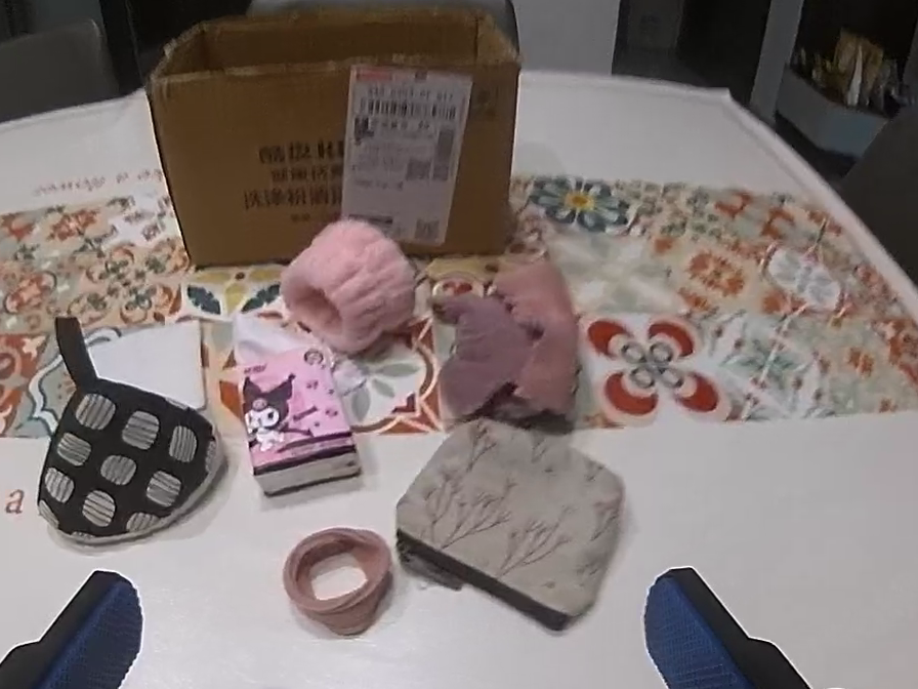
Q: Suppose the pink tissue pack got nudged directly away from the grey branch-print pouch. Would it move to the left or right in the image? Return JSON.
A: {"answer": "left"}
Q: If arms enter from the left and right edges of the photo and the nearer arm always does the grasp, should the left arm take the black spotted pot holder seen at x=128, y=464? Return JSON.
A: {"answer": "yes"}
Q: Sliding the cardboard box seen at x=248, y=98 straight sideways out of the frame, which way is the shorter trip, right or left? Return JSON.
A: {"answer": "left"}
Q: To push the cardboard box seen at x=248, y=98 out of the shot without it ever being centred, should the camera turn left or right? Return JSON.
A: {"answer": "right"}
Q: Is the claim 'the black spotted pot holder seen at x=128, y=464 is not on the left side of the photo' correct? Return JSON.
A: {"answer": "no"}
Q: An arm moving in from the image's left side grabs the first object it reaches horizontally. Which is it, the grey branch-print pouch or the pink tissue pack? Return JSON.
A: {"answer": "the pink tissue pack"}
